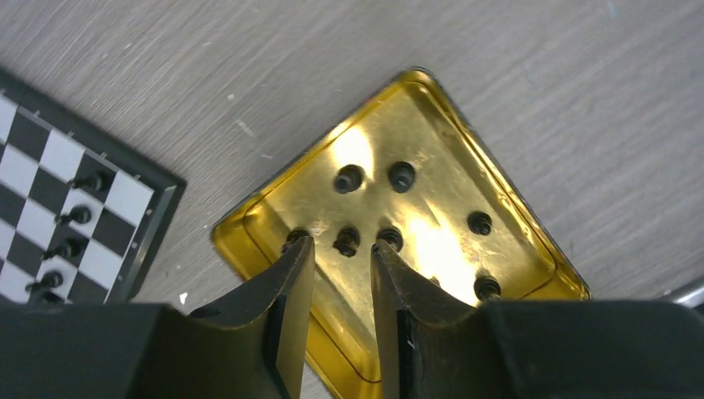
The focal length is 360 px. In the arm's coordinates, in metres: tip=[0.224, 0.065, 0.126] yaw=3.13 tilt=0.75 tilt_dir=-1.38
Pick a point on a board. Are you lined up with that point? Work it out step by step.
Board: at (57, 151)
Where the gripper would land if lowered vertically: (371, 207)
Offset right in the image ≈ -0.244 m
Offset up in the image ≈ 0.041 m
Image right, in the arm's axes = (cos(yaw), sin(yaw)) = (cos(3.13), sin(3.13)) = (-1.000, 0.012)
Image up, in the arm's axes = (-sin(yaw), cos(yaw)) = (-0.012, -1.000)
Move = offset right · image right + offset up · image up = -0.244 · (-1.000, 0.012) + 0.041 · (-0.012, -1.000) = (0.244, -0.044) m
New position = tip + move = (0.224, 0.065) + (0.244, -0.044) = (0.468, 0.021) m
Distance to move = √(0.244² + (-0.044)²) = 0.248 m
Lined up (within 0.02 m)? 0.248 ≥ 0.02, so no
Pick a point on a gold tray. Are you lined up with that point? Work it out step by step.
Gold tray: at (409, 128)
Where the gripper would land if lowered vertically: (371, 207)
Offset right in the image ≈ 0.025 m
Offset up in the image ≈ 0.055 m
Image right, in the arm's axes = (cos(yaw), sin(yaw)) = (cos(3.13), sin(3.13)) = (-1.000, 0.012)
Image up, in the arm's axes = (-sin(yaw), cos(yaw)) = (-0.012, -1.000)
Move = offset right · image right + offset up · image up = 0.025 · (-1.000, 0.012) + 0.055 · (-0.012, -1.000) = (-0.026, -0.055) m
New position = tip + move = (0.224, 0.065) + (-0.026, -0.055) = (0.198, 0.010) m
Distance to move = √((-0.026)² + (-0.055)²) = 0.061 m
Lined up (within 0.02 m)? 0.061 ≥ 0.02, so no
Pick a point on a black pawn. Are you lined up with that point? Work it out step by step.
Black pawn: at (79, 215)
Where the gripper would land if lowered vertically: (371, 207)
Offset right in the image ≈ -0.225 m
Offset up in the image ≈ -0.009 m
Image right, in the arm's axes = (cos(yaw), sin(yaw)) = (cos(3.13), sin(3.13)) = (-1.000, 0.012)
Image up, in the arm's axes = (-sin(yaw), cos(yaw)) = (-0.012, -1.000)
Move = offset right · image right + offset up · image up = -0.225 · (-1.000, 0.012) + (-0.009) · (-0.012, -1.000) = (0.225, 0.006) m
New position = tip + move = (0.224, 0.065) + (0.225, 0.006) = (0.449, 0.071) m
Distance to move = √(0.225² + 0.006²) = 0.225 m
Lined up (within 0.02 m)? 0.225 ≥ 0.02, so no
